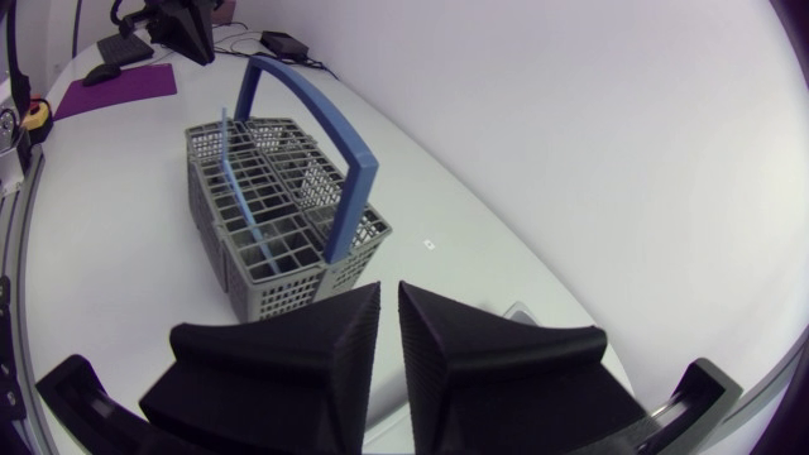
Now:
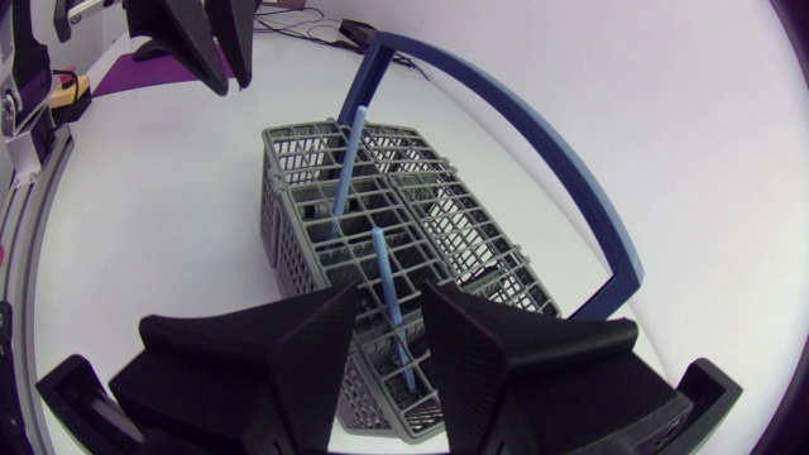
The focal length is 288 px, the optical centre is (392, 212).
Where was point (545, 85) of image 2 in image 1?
[434, 71]
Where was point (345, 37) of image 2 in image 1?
[264, 47]
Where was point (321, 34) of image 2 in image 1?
[243, 48]
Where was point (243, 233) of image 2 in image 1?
[176, 208]
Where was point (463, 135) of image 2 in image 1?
[361, 124]
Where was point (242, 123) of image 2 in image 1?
[173, 131]
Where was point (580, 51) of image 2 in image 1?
[464, 37]
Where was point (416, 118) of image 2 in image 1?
hidden
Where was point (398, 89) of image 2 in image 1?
hidden
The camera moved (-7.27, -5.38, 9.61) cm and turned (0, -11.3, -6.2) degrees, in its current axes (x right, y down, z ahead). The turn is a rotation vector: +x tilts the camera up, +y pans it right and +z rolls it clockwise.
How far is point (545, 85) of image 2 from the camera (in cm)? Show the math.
Match in image 1: (434, 71)
Lens distortion: too large to triangulate
Estimated depth: about 55.0 cm
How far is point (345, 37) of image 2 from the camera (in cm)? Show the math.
Match in image 1: (264, 47)
Lens distortion: too large to triangulate
Estimated depth: about 91.5 cm
